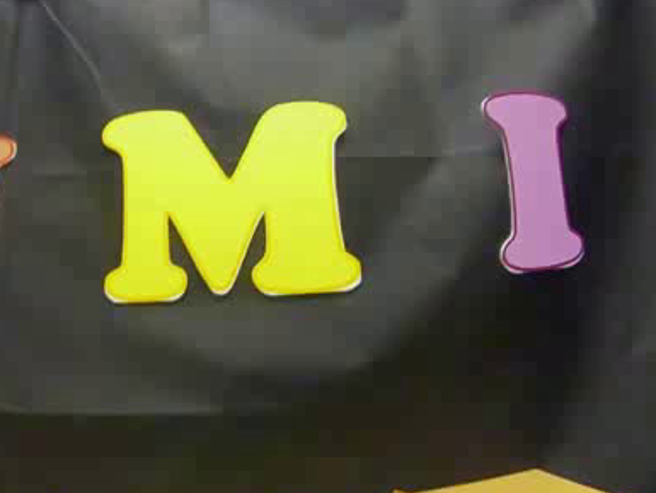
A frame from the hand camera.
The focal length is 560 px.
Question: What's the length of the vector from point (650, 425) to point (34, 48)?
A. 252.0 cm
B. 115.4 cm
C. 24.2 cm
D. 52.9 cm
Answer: B.

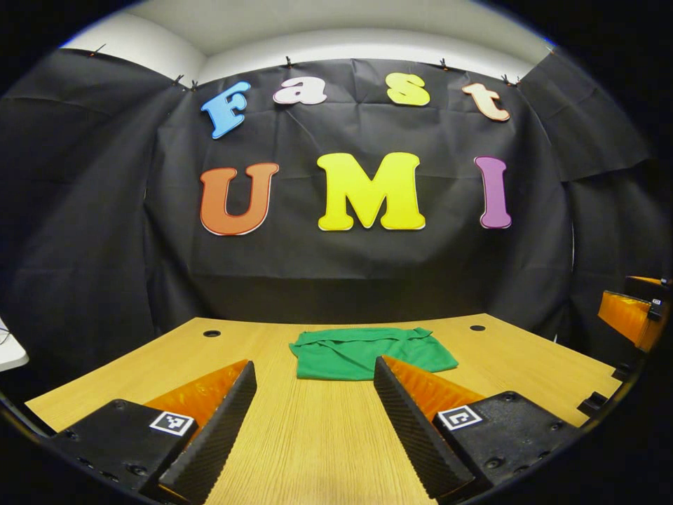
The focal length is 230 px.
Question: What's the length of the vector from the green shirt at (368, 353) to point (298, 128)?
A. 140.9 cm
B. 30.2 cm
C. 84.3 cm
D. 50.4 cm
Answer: C.

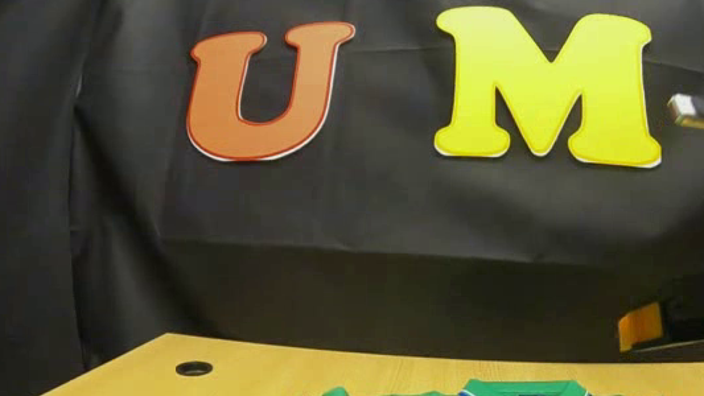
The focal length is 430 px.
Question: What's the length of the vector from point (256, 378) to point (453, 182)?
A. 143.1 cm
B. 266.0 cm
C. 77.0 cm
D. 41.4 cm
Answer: D.

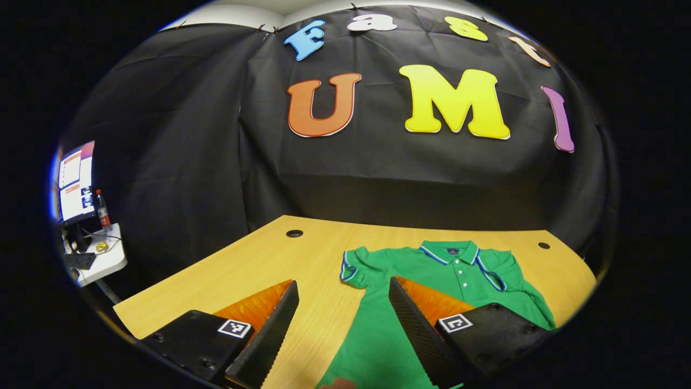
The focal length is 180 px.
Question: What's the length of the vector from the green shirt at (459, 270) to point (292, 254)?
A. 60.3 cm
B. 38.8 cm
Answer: B.

